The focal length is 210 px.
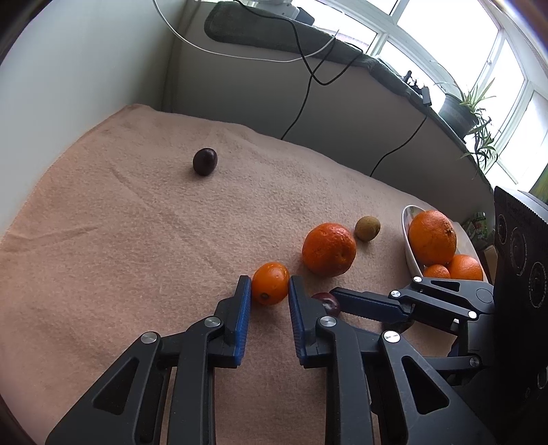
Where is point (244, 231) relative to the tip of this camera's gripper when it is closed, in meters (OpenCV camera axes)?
(-0.019, -0.032, 0.026)

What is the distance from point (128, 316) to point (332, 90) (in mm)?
437

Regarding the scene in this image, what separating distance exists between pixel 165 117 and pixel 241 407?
0.973 feet

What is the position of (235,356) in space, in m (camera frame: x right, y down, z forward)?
(-0.013, 0.048, 0.067)

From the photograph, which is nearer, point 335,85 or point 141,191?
point 141,191

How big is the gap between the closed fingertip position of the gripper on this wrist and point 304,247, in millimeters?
37

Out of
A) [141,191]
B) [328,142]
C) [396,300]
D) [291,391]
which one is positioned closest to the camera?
[291,391]

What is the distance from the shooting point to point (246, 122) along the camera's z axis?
38.1 centimetres

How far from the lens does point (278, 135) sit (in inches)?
15.69

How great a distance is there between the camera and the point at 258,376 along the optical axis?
0.09m

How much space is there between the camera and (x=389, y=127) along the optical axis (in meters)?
0.38

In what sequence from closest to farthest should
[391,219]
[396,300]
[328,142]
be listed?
1. [396,300]
2. [391,219]
3. [328,142]

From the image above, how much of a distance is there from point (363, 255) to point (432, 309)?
0.09 m

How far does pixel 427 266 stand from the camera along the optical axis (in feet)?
0.63

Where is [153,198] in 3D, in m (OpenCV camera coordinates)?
(-0.090, -0.023, 0.144)

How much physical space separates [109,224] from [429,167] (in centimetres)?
68.1

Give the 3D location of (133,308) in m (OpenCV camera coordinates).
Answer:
(-0.075, 0.045, 0.092)

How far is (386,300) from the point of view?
0.12 metres

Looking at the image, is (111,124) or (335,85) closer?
(111,124)

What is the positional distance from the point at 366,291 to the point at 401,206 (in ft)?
0.78

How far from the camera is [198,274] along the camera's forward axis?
12.1 cm

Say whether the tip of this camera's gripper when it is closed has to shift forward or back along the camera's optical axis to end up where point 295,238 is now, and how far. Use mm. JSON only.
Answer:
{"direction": "forward", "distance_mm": 41}

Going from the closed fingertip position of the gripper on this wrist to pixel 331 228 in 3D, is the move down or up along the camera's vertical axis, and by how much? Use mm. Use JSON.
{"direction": "up", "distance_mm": 34}

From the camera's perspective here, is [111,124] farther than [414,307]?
Yes

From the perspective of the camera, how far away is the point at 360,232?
19.5 centimetres

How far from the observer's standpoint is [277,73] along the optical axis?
30.6 centimetres

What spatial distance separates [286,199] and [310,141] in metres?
0.27
